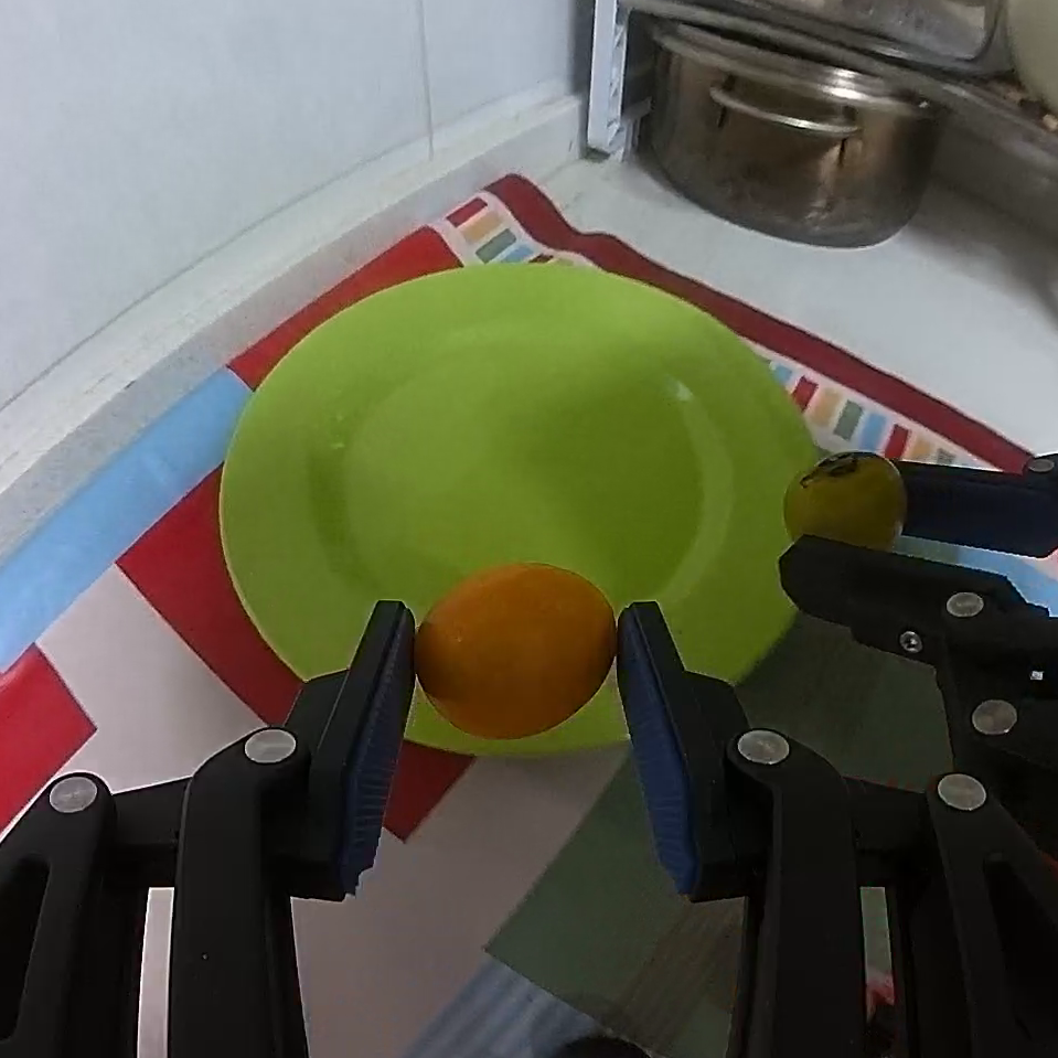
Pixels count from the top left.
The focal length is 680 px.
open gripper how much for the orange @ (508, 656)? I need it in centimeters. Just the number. 3.4
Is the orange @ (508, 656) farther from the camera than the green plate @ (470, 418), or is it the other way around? green plate
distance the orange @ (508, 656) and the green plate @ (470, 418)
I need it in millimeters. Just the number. 171
